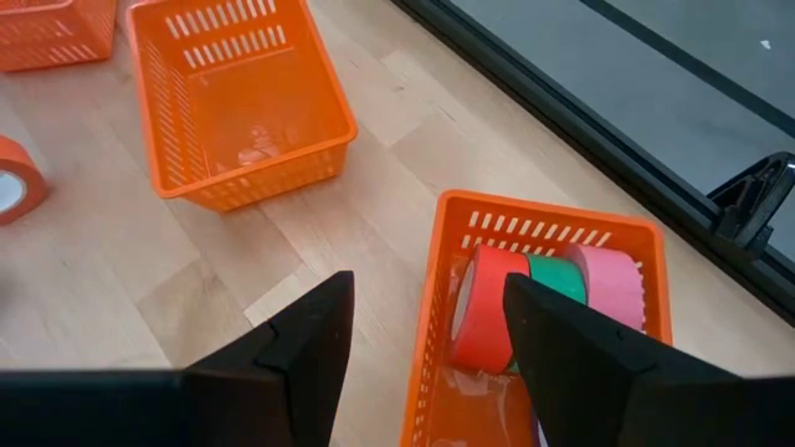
**If the photo were flipped vertically, which side would the orange tape roll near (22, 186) be on, right or left?**
left

**If this image is rotated 90 degrees counterclockwise, would the orange tape roll end up below or above the gripper?**
below

